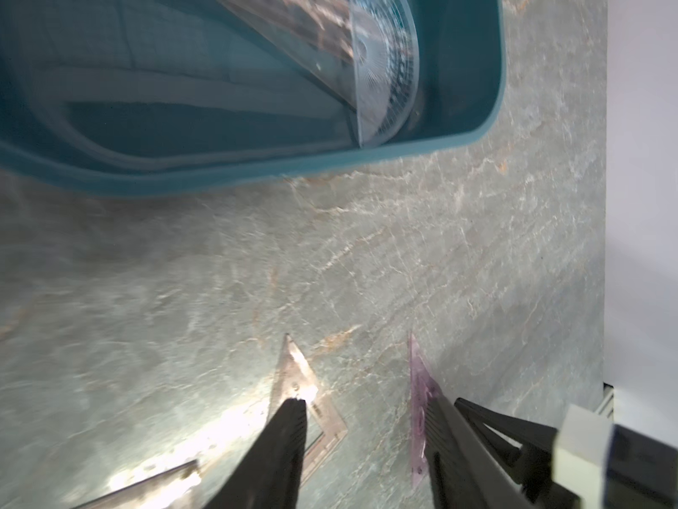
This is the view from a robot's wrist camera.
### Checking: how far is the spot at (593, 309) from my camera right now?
about 0.435 m

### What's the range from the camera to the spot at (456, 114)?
about 0.189 m

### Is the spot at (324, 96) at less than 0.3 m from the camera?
yep

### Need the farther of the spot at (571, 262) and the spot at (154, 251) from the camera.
the spot at (571, 262)

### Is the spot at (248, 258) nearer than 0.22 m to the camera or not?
yep

